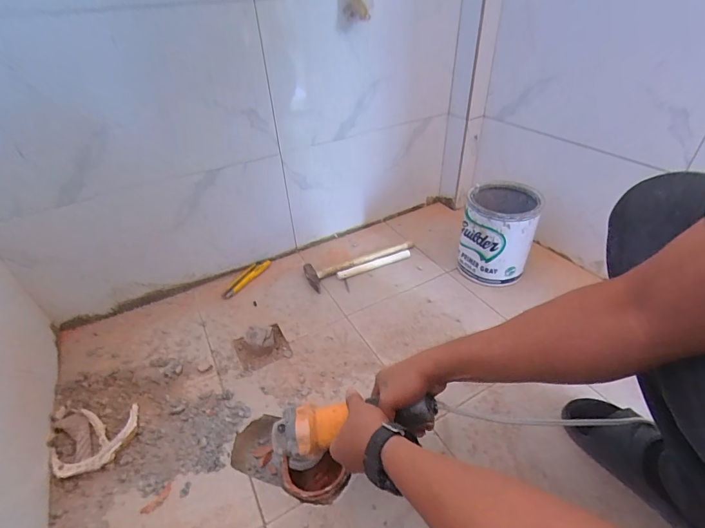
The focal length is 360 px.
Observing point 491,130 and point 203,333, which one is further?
point 491,130

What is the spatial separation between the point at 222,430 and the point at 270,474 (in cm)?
11.5

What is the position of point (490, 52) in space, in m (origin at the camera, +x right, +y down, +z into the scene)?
(0.342, -0.526, 0.905)

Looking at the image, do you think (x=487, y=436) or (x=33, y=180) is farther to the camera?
(x=33, y=180)

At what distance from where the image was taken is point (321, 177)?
1.03 metres

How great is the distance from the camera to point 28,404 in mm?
647

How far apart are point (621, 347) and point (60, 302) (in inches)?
42.21

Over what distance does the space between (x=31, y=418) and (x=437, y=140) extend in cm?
114.5

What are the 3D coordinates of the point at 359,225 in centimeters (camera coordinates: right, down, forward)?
(2.2, -12.3, 116.9)

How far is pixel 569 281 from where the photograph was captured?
91.1 centimetres

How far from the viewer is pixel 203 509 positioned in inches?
21.58

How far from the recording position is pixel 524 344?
414mm

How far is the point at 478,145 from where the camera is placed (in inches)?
42.06

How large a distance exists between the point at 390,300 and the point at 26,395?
2.394 ft

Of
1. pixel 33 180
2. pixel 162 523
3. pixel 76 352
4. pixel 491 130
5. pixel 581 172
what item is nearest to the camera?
pixel 162 523

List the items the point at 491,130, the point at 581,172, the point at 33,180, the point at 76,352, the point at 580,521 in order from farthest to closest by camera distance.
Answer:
the point at 491,130 > the point at 581,172 > the point at 76,352 > the point at 33,180 > the point at 580,521

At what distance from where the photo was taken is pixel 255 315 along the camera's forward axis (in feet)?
2.87

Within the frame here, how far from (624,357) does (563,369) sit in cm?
5.7

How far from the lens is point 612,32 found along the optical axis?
0.81 metres

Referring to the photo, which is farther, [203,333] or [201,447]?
[203,333]

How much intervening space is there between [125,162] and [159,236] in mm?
189

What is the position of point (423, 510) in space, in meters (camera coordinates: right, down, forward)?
(0.063, 0.217, 0.320)

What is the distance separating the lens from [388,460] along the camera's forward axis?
37.1cm
